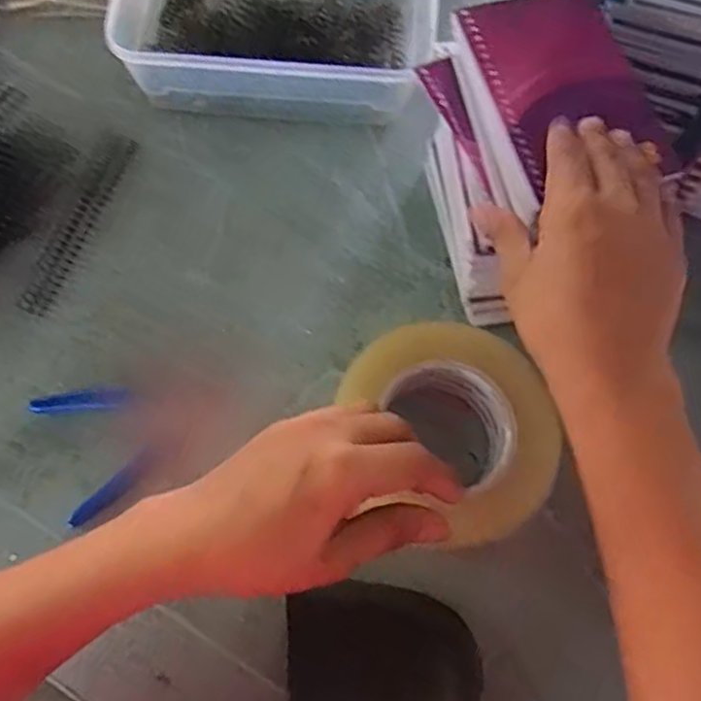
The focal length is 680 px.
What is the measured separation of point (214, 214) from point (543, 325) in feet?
0.931

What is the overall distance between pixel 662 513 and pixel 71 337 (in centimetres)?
37.1

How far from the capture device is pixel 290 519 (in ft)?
0.856

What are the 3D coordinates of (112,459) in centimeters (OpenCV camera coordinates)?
(-15.5, 7.1, 43.5)

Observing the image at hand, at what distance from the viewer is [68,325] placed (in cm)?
46.2

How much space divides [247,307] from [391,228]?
0.399 ft

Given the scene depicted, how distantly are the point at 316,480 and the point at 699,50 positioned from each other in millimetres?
364

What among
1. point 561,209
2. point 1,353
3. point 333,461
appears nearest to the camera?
point 333,461

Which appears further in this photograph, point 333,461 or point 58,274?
point 58,274

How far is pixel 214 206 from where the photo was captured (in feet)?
1.631

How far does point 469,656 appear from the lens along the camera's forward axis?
384mm

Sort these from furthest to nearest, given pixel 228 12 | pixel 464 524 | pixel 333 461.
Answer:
pixel 228 12 → pixel 464 524 → pixel 333 461

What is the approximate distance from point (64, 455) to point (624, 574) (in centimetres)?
33.2

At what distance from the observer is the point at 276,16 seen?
0.549 meters

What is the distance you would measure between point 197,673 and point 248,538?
0.187 metres

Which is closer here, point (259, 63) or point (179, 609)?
point (179, 609)

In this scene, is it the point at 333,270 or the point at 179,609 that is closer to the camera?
the point at 179,609

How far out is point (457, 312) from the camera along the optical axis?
1.581 ft

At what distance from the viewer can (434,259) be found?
49.6 centimetres

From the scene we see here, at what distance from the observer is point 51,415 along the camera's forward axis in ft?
1.434

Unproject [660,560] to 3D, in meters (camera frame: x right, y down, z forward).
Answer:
(0.114, 0.077, 0.263)

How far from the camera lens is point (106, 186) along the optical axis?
494 mm

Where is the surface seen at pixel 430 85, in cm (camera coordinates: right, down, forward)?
(4.9, -16.3, 41.8)
